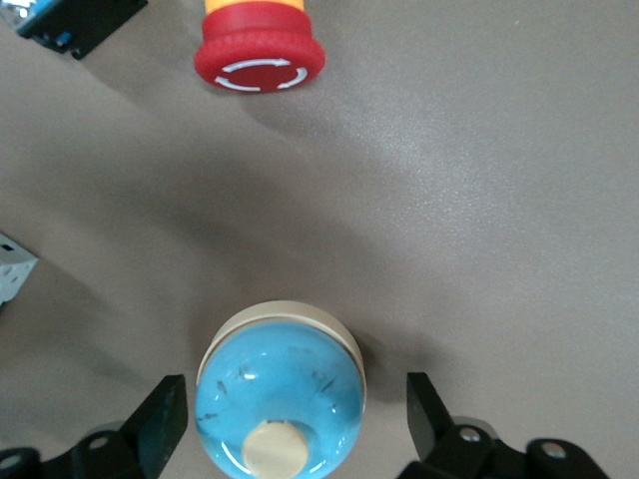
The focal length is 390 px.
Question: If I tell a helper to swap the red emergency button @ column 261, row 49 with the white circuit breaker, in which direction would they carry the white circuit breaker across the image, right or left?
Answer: Right

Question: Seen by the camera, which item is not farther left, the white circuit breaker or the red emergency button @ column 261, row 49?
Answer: The red emergency button

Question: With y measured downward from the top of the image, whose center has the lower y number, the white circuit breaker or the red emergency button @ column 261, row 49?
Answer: The red emergency button

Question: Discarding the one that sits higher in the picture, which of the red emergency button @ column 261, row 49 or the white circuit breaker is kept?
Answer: The white circuit breaker

